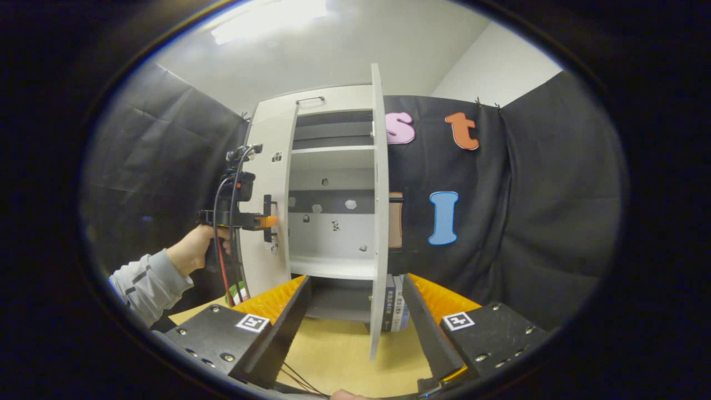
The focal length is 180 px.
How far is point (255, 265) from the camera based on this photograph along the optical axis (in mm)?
488

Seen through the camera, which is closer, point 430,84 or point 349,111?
point 349,111

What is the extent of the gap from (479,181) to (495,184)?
0.311 feet

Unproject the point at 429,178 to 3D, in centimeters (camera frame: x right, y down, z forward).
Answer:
(36.8, -14.8, 83.9)

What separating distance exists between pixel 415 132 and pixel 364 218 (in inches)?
23.18

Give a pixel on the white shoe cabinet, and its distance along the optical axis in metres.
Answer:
(333, 103), 0.548 metres

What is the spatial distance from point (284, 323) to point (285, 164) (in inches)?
17.69

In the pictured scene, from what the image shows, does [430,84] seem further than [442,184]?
Yes

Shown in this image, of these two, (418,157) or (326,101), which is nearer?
(326,101)

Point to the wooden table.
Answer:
[333,356]

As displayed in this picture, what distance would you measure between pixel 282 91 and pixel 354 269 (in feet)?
6.992

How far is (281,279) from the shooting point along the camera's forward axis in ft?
1.463

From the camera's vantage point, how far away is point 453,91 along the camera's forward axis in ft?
3.991

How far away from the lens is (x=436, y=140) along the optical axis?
83.2 cm

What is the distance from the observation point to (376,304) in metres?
0.261

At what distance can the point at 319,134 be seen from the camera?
0.765m

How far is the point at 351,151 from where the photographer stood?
0.576 m

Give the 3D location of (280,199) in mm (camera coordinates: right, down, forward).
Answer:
(-203, -14, 444)

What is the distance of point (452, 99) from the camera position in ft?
2.684
